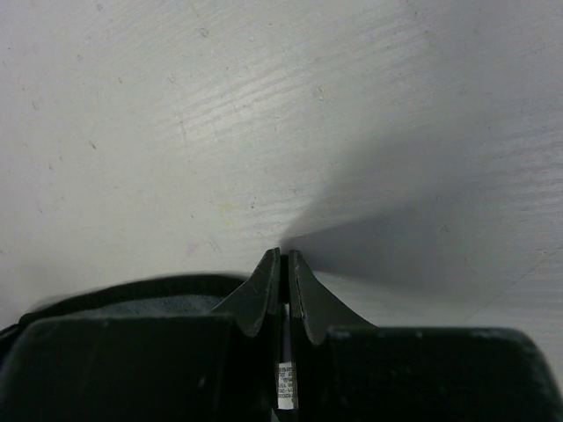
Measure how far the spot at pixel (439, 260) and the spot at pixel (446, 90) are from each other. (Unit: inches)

Somewhere around 2.3 inches.

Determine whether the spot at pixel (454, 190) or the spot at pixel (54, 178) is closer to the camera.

The spot at pixel (454, 190), by the look of it.

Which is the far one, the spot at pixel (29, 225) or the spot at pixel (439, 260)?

The spot at pixel (29, 225) is farther.

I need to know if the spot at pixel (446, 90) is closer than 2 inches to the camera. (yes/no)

No

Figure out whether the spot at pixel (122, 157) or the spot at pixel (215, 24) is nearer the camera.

It looks like the spot at pixel (215, 24) is nearer.

